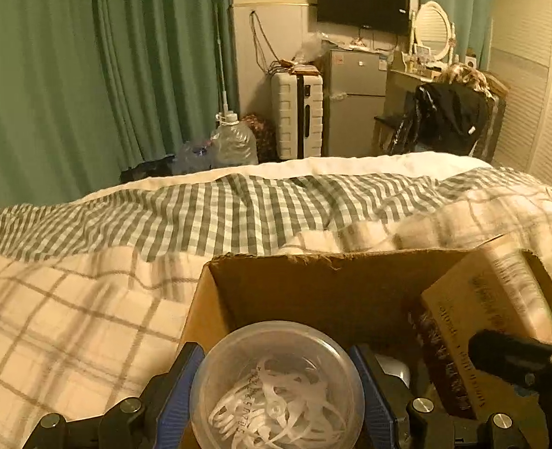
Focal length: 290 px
Compute the depth of the spot at (x=166, y=312) in camera coordinates. (Unit: centimeters) -> 22.1 centimeters.
Relative to the camera, is the spot at (x=202, y=66) farther off than the spot at (x=267, y=173)? Reply YES or NO. -> YES.
For the spot at (x=110, y=156) and the spot at (x=419, y=169), which is farther from the camera? -> The spot at (x=110, y=156).
Give me the range from the camera to the spot at (x=93, y=159). (Unit: centimeters) -> 146.9 centimeters.
